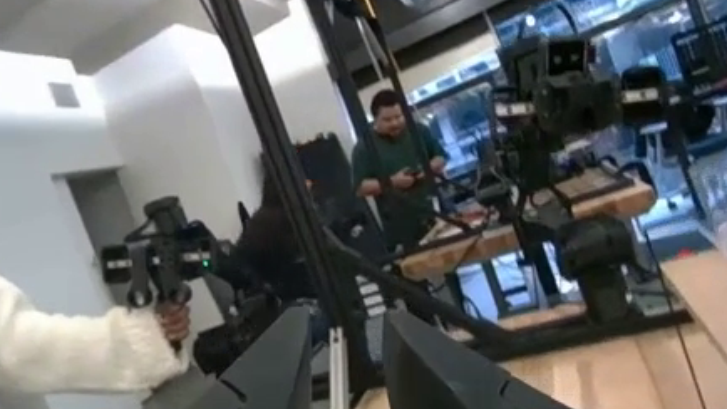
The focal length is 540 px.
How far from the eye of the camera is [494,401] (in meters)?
0.070

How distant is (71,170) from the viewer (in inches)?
162.38

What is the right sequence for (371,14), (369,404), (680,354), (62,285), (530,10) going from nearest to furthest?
(680,354)
(369,404)
(371,14)
(62,285)
(530,10)

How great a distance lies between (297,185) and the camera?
2.655 ft

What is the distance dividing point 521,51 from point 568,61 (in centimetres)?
5.5

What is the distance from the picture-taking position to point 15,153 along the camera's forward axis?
12.351ft

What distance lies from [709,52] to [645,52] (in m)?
0.693

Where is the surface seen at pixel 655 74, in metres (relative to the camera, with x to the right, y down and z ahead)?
(0.315, -0.140, 0.636)

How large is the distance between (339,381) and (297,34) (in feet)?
14.713

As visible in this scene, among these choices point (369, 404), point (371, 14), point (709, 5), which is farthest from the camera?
point (709, 5)

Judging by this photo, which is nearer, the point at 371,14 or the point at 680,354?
the point at 680,354

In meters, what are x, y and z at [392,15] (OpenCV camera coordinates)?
(0.245, -1.691, 5.079)

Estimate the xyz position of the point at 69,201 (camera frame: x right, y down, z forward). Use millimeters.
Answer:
(-2272, -24, 4007)

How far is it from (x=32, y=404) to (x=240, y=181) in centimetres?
218.9

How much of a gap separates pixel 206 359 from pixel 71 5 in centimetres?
379.1

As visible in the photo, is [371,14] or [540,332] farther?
[371,14]

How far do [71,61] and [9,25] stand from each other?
807 millimetres

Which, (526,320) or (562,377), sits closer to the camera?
(562,377)

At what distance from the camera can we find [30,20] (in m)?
3.749

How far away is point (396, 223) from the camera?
7.575 ft

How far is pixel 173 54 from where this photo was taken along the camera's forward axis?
434.8cm

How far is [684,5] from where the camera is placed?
4.375 meters

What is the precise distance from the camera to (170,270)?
0.657 m
